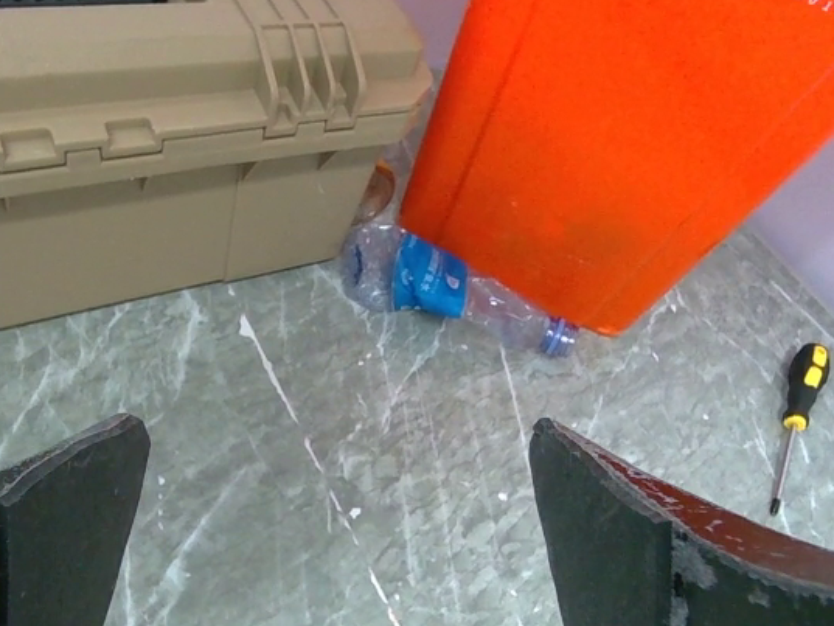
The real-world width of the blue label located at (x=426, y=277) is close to 2 in.
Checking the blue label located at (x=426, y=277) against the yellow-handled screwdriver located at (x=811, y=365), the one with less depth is the blue label.
